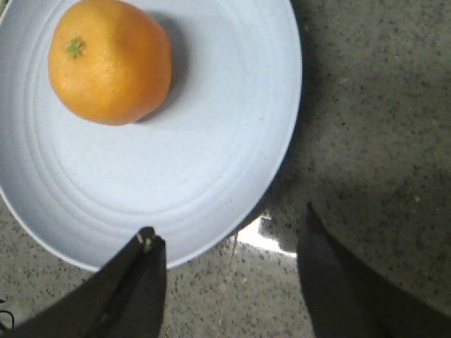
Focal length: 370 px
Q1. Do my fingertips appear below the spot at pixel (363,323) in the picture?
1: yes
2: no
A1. 2

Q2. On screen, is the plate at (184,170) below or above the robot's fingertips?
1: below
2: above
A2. 2

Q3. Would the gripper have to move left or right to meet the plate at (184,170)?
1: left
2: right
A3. 1

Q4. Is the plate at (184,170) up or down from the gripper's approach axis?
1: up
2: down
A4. 2

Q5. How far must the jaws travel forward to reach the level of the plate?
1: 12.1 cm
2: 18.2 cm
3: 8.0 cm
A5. 1

